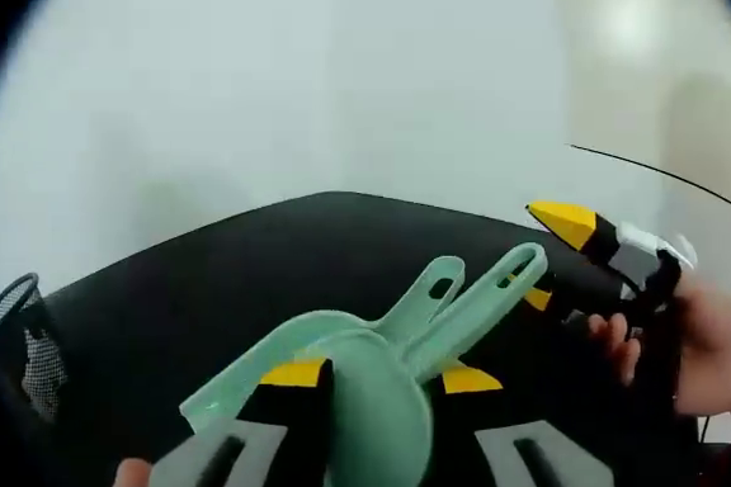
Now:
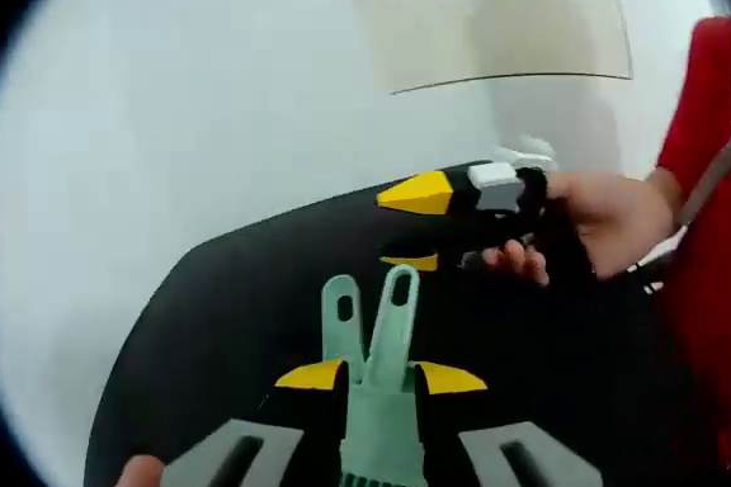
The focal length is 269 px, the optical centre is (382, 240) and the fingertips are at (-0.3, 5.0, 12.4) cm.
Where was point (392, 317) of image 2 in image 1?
[481, 299]
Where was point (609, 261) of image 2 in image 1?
[691, 397]
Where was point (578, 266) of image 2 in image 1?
[662, 379]
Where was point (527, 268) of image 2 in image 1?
[620, 352]
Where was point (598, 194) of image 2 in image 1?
[714, 317]
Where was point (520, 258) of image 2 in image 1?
[620, 337]
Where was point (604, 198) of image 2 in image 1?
[718, 324]
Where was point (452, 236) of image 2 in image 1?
[573, 284]
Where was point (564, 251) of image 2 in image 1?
[658, 356]
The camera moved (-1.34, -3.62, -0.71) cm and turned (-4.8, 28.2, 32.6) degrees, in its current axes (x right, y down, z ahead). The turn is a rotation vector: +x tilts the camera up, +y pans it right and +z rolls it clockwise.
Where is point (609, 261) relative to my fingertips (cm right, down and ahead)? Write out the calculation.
Same point in image 1: (691, 397)
Lens distortion: too large to triangulate
Depth ≈ 14.9 cm
Right of the camera ≈ 17.3 cm
Down from the camera ≈ 1.6 cm
Offset = (right, down, depth) − fingertips = (17.3, 1.6, 14.9) − (-0.3, 5.0, 12.4) = (17.6, -3.4, 2.5) cm
If I closed now, would that point be between the fingertips? no
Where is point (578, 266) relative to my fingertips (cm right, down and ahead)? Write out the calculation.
Same point in image 1: (662, 379)
Lens distortion: too large to triangulate
Depth ≈ 17.1 cm
Right of the camera ≈ 15.5 cm
Down from the camera ≈ 2.1 cm
Offset = (right, down, depth) − fingertips = (15.5, 2.1, 17.1) − (-0.3, 5.0, 12.4) = (15.8, -2.9, 4.7) cm
If I closed now, would that point be between the fingertips? no
